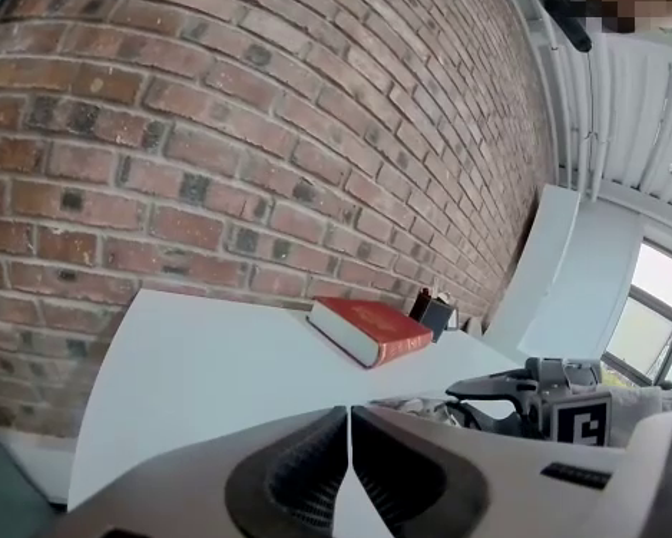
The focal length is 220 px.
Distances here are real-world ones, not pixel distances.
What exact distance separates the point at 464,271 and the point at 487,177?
40.4 cm

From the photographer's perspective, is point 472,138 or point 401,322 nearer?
point 401,322

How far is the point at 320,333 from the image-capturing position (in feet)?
1.215

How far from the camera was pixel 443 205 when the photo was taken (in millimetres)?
624

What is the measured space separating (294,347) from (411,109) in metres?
0.567

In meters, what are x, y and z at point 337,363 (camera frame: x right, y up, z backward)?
(0.002, -0.136, -0.291)

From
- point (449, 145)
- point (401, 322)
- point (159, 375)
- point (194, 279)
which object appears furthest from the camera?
point (449, 145)

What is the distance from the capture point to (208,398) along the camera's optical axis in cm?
15.2

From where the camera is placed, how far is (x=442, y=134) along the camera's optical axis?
527 mm

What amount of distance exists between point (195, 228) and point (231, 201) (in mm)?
69

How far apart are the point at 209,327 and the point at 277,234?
195 mm

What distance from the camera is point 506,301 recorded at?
1.200m

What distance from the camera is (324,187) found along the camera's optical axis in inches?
15.87

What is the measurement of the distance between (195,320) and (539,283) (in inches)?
66.39

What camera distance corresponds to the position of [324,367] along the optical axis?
0.882ft

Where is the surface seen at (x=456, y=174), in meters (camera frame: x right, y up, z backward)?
(0.370, 0.307, -0.613)

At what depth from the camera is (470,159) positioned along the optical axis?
63.5cm

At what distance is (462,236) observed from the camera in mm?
748

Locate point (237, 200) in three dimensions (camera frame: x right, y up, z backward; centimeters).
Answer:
(-15.5, 11.2, -32.7)

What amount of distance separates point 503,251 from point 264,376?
1419mm

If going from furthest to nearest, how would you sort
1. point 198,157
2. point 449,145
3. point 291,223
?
point 449,145
point 291,223
point 198,157

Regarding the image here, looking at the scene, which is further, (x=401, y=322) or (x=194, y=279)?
(x=401, y=322)

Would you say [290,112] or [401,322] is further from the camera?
[401,322]
